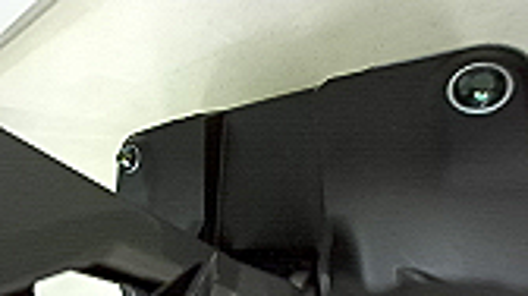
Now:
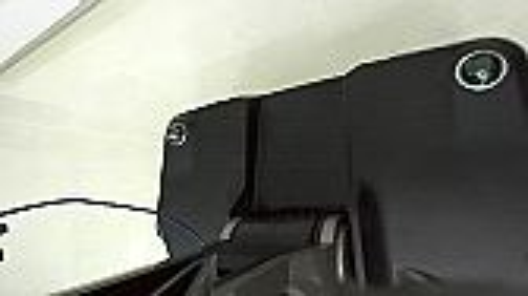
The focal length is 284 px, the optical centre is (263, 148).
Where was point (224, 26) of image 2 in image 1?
[191, 23]
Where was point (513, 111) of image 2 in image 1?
[520, 142]
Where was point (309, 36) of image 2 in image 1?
[284, 33]
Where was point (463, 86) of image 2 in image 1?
[457, 109]
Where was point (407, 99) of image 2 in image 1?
[388, 122]
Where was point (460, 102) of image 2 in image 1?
[453, 128]
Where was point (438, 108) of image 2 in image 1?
[426, 135]
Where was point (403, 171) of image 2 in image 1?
[385, 214]
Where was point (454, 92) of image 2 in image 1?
[446, 116]
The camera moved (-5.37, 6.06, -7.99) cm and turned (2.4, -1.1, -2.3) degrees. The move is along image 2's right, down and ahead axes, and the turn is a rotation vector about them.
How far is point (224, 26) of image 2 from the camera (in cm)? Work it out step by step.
Same point in image 1: (191, 23)
Lens distortion: small
Corrected for the turn = (191, 23) rotated by (-2.4, 1.1, 2.3) degrees = (203, 35)
Parallax in x = 203 − 224 = -21 px
Pixels from centre = 203 − 263 = -60 px
Depth = (focal length × move right − pixels from centre × move ahead) ÷ parallax = (284 × (-5.37) − (-60) × (-7.99)) ÷ (-21) = (-1525.08 − 479.4) ÷ (-21) = -2004.48 ÷ (-21) = 95.5 cm
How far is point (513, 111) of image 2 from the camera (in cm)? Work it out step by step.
Same point in image 1: (520, 142)
Lens distortion: small
Corrected for the turn = (520, 142) rotated by (-2.4, 1.1, 2.3) degrees = (530, 165)
Parallax in y = 165 − 111 = 54 px
Pixels from centre = 165 − 148 = 17 px
Depth = (focal length × move down − pixels from centre × move ahead) ÷ parallax = (284 × 6.06 − 17 × (-7.99)) ÷ 54 = (1721.04 − (-135.83)) ÷ 54 = 1856.87 ÷ 54 = 34.4 cm
